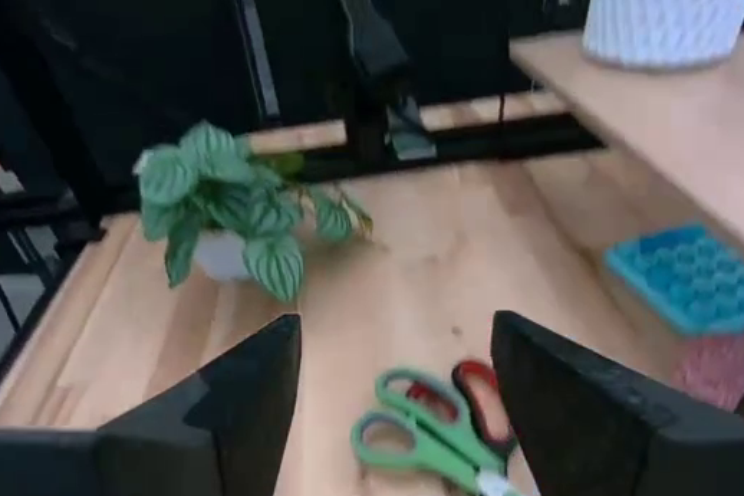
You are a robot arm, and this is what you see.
Which way, and how far, should the hand shift sideways to be centered on the blue tray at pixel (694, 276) (mm)? 266 right
find the forward offset of the blue tray from the fingertips along the gripper's axis
Use mm. 245
